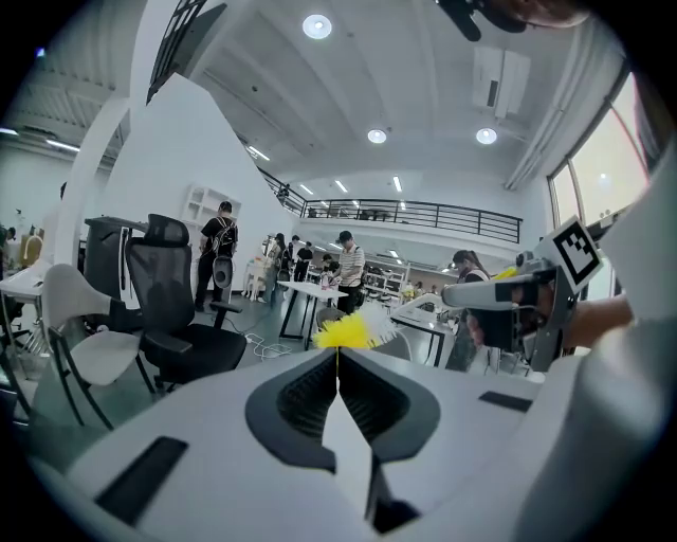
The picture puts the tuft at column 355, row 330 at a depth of 0.19 m.
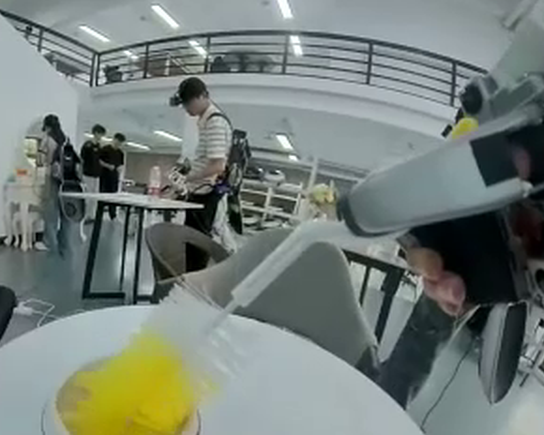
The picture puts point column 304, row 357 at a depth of 0.37 m.
